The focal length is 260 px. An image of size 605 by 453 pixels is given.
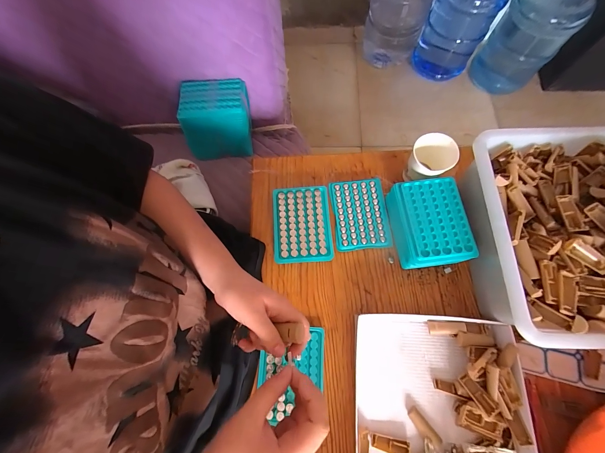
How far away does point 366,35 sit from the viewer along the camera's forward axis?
1.223m

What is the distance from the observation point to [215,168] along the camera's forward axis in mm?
600

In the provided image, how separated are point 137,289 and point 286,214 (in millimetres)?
255

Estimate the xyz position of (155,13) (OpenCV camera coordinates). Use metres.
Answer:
(-0.246, -0.358, 0.431)

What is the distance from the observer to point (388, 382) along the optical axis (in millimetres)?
380

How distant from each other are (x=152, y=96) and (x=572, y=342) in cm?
78.6

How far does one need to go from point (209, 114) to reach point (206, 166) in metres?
0.134

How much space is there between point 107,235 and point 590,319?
0.520m

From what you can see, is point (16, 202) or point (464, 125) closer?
point (16, 202)

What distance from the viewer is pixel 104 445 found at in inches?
7.25

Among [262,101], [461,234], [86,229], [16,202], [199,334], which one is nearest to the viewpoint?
[16,202]

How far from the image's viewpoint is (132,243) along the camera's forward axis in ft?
0.764

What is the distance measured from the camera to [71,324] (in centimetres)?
18.5

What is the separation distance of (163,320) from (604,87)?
1.871m

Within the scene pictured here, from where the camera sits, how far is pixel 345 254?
434 mm

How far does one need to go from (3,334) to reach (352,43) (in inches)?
61.60

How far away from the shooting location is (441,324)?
382mm

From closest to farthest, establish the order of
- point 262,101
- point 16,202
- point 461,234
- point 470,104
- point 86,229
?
point 16,202, point 86,229, point 461,234, point 262,101, point 470,104

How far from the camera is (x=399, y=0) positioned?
992 mm

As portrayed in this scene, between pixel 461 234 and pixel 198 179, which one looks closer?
pixel 461 234

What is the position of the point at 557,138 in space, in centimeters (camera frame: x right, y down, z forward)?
(36.5, -12.6, 36.9)

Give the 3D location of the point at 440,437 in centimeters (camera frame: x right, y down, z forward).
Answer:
(18.8, 28.7, 35.0)

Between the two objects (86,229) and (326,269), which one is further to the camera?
(326,269)
